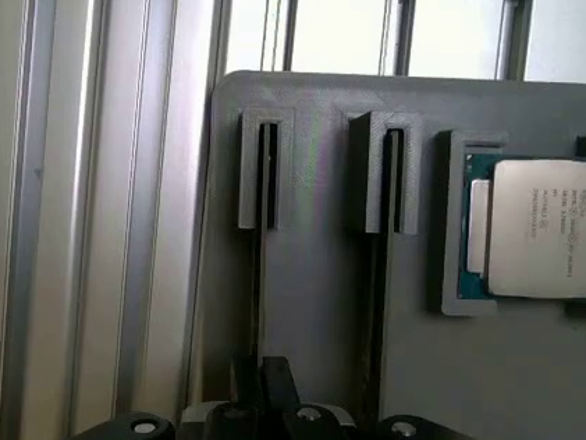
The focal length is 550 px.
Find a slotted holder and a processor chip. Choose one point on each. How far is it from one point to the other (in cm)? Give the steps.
Slotted holder: at (265, 171), depth: about 16.3 cm
Processor chip: at (543, 231), depth: about 16.9 cm
Difference across the image: about 8.9 cm
Depth difference = 16.9 - 16.3 = 0.6 cm
Total distance = sqrt(difference across the image^2 + depth difference^2) = sqrt(8.9^2 + 0.6^2) = 8.9 cm
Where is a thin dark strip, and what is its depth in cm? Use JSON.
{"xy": [256, 295], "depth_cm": 17.4}
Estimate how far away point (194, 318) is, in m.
0.189
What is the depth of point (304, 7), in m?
0.185
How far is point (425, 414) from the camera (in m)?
0.183
